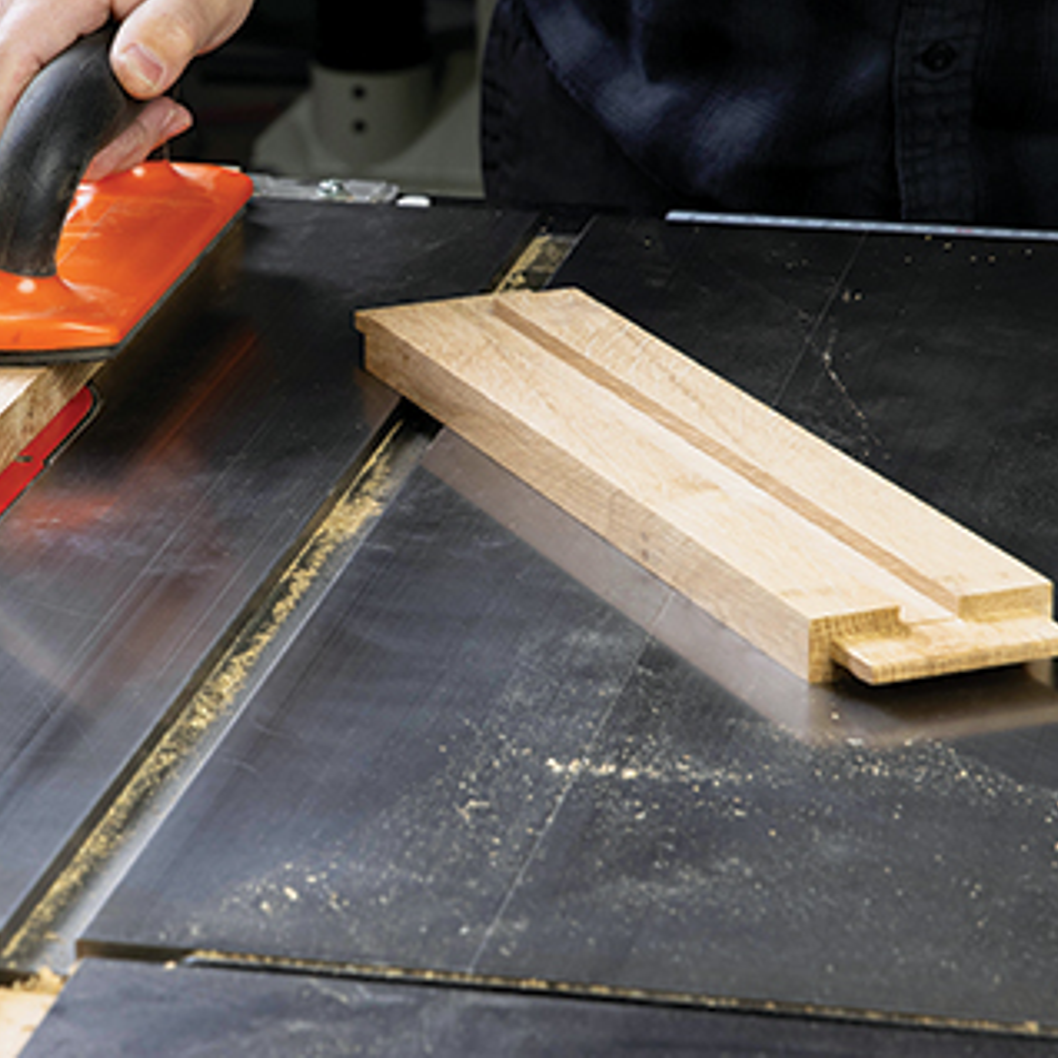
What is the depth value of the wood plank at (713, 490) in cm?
108.9 centimetres
